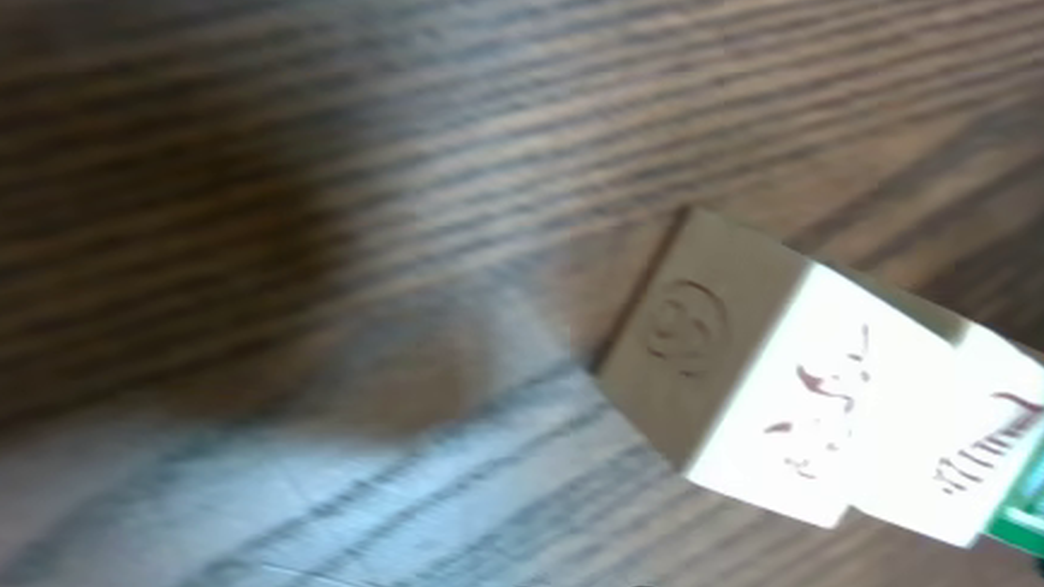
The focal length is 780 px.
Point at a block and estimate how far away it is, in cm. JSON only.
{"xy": [828, 400], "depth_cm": 9.6}
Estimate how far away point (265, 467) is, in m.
0.105
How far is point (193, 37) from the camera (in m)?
0.082
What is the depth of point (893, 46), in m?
0.117
